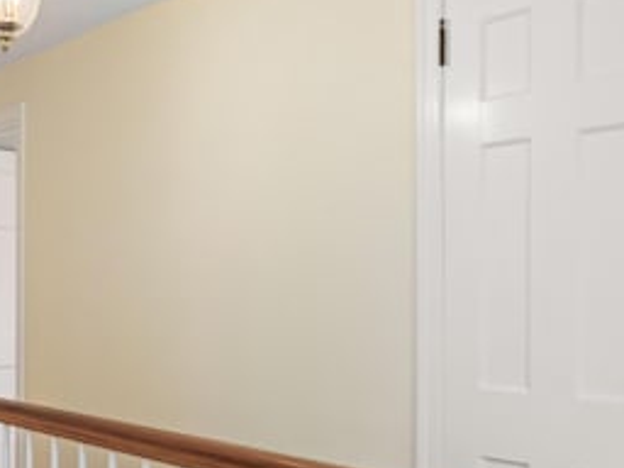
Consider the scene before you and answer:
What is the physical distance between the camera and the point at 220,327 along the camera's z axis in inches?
122

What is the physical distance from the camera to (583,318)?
2166 mm

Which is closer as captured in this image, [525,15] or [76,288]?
[525,15]

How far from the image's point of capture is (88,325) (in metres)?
3.73

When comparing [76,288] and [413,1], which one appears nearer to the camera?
[413,1]

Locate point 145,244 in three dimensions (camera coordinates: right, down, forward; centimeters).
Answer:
(-68, 5, 346)

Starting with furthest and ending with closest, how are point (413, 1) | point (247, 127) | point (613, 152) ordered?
point (247, 127), point (413, 1), point (613, 152)

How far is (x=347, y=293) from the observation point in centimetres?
269

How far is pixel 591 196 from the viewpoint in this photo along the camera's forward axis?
2.17 m

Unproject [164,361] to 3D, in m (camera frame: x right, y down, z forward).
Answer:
(-0.58, 0.50, 3.32)

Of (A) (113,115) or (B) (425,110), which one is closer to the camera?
(B) (425,110)

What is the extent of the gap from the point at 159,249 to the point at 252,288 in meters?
0.57

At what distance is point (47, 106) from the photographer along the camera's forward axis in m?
4.03

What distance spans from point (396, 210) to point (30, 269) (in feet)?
7.39

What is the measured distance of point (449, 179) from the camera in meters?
2.45

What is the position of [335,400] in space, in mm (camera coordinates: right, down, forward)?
(69, 528, 2690)

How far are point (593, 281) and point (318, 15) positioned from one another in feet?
4.13

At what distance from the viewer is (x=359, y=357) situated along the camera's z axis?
264cm

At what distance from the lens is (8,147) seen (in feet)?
15.7

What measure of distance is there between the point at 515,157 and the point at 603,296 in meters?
0.43

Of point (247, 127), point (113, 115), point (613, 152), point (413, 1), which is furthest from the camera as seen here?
point (113, 115)

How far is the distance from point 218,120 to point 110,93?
2.40ft

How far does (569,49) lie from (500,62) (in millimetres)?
192
